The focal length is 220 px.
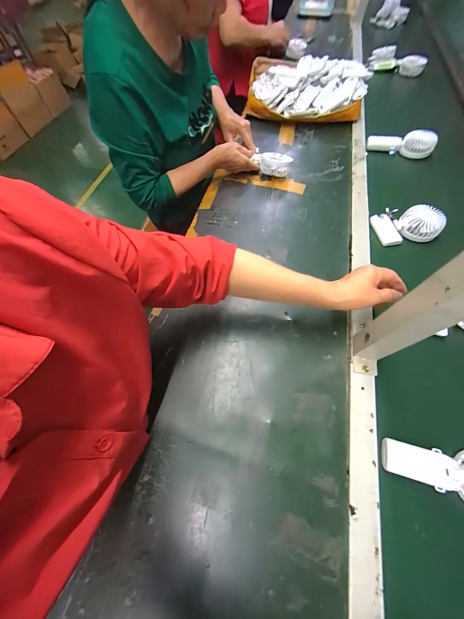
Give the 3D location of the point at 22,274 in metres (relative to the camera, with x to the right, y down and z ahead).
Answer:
(-0.144, -0.024, 0.153)

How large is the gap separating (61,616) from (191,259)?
0.465 meters

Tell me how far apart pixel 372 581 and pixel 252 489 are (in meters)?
0.172

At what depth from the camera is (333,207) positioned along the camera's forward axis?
59.1cm

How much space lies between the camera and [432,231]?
506 millimetres

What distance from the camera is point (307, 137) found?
74.1 centimetres

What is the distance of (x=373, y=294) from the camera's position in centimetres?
34.3

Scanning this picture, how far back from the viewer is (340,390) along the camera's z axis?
15.08 inches

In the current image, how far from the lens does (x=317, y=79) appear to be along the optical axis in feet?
2.385

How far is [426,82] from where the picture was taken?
0.932 meters

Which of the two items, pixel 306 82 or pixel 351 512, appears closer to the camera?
pixel 351 512

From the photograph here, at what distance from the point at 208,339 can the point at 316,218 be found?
42.2cm

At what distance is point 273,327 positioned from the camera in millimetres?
446

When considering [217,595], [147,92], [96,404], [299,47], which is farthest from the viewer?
[299,47]

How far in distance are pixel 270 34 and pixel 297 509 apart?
1.562 meters

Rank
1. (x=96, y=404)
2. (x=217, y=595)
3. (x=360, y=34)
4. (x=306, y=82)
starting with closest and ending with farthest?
1. (x=96, y=404)
2. (x=217, y=595)
3. (x=306, y=82)
4. (x=360, y=34)

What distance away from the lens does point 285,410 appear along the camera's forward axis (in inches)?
14.80

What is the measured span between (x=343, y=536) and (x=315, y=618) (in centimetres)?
8.7

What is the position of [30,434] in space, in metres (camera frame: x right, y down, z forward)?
(-0.156, 0.096, 0.172)

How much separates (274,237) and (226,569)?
0.588 meters

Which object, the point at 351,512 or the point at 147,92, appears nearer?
the point at 351,512

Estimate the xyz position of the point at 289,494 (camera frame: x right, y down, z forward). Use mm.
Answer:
(83, 267, 323)

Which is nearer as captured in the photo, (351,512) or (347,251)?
(351,512)
